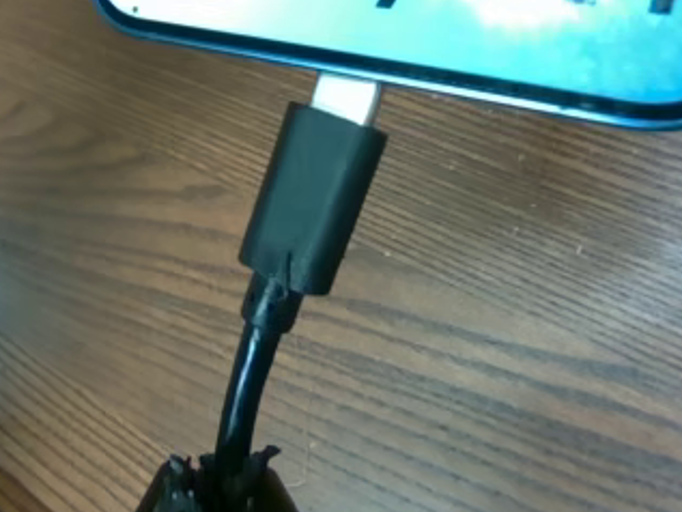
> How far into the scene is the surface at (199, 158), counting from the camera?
0.319m.
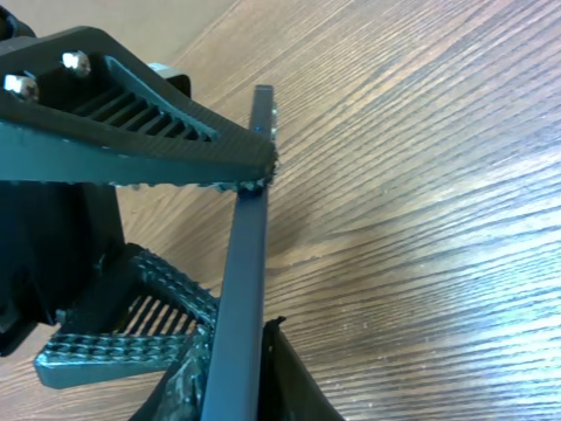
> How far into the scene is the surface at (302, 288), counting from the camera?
0.271m.
